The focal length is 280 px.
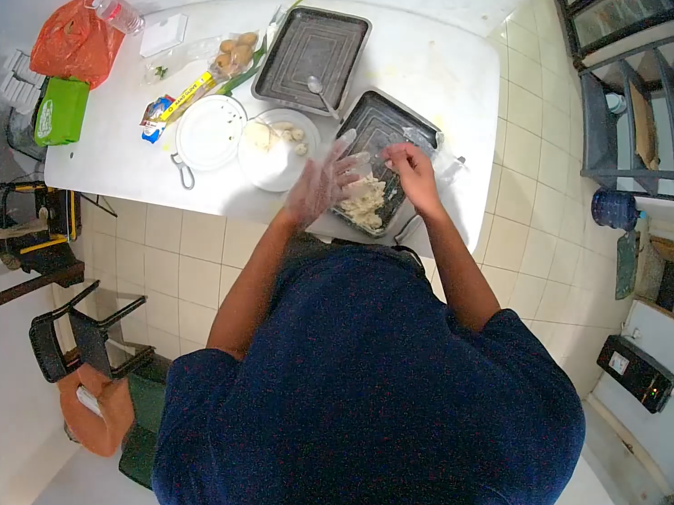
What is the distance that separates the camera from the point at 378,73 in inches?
26.09

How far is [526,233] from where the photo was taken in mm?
1466

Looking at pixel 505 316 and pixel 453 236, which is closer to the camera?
pixel 505 316

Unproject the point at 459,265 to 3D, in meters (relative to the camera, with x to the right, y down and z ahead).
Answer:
(0.210, 0.022, 0.442)

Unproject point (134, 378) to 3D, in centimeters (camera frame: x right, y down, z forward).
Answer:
(-129.9, 81.4, 129.4)

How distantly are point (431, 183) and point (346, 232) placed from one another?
292 millimetres

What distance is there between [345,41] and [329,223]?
21.26 inches

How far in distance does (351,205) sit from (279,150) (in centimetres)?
23.6

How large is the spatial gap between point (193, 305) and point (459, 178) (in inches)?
62.14

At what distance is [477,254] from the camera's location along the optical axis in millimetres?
1489

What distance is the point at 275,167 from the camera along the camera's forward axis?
2.251ft

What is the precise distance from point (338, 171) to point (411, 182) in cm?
13.9

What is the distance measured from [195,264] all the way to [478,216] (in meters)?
1.45

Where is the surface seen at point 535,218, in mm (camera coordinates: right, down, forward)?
(1296, -225, 1462)

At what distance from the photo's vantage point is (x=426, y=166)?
1.471 ft

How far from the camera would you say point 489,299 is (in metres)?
0.41

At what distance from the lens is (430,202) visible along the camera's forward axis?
0.45m

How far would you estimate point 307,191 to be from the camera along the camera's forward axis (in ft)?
1.45

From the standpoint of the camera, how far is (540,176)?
1396 mm
